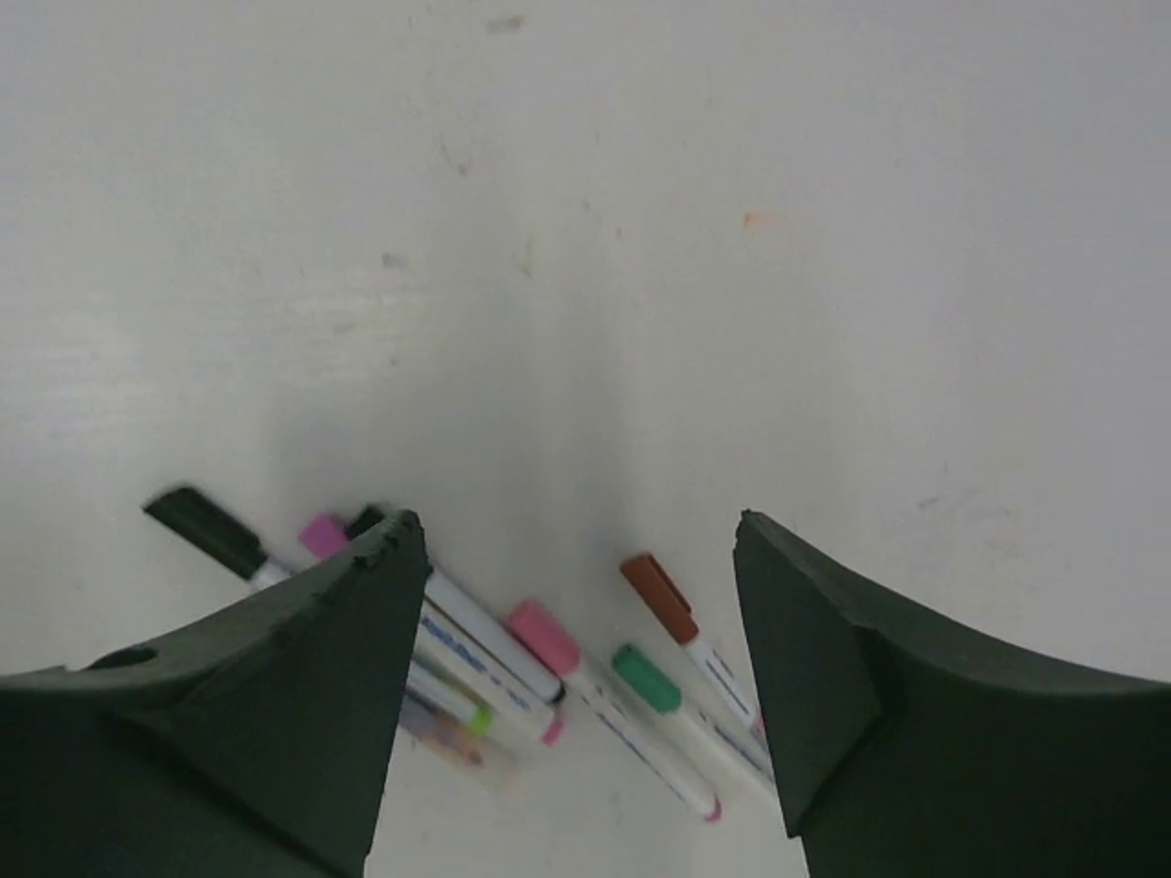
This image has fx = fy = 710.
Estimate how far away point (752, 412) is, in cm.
29.4
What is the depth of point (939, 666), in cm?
7.2
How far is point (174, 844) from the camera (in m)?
0.063
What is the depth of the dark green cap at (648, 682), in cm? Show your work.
Actual size ≈ 3.3 cm
Endpoints: (617, 651), (674, 708)
Apparent size = sqrt((674 - 617)^2 + (708 - 651)^2) = 81 px
Distance from the camera = focal length * actual size / apparent size = 710 * 3.3 / 81 = 28.9 cm
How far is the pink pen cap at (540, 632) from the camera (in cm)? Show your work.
Actual size ≈ 3.2 cm
Endpoints: (516, 608), (575, 668)
Apparent size = sqrt((575 - 516)^2 + (668 - 608)^2) = 84 px
Distance from the camera = focal length * actual size / apparent size = 710 * 3.2 / 84 = 27.0 cm
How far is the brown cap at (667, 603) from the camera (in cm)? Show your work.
Actual size ≈ 4.1 cm
Endpoints: (633, 558), (694, 638)
Apparent size = sqrt((694 - 633)^2 + (638 - 558)^2) = 101 px
Distance from the camera = focal length * actual size / apparent size = 710 * 4.1 / 101 = 28.8 cm
